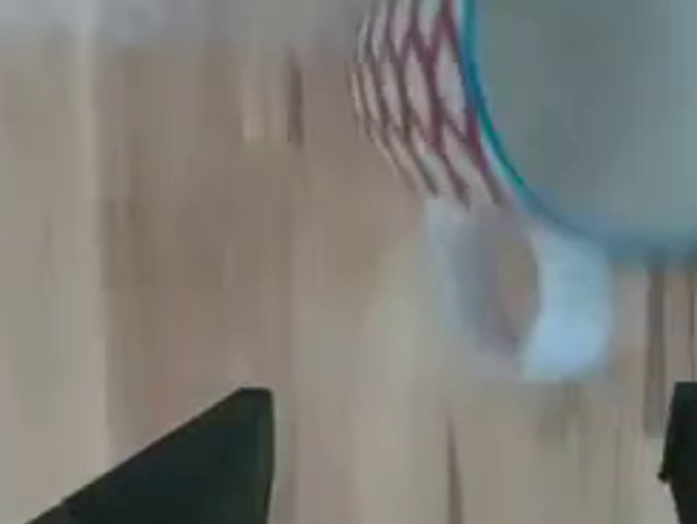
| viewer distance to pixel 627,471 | 32.1 cm |
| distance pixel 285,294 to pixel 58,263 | 6.5 cm |
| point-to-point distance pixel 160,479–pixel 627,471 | 27.4 cm |
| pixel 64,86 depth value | 25.2 cm |
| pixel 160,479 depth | 7.9 cm |
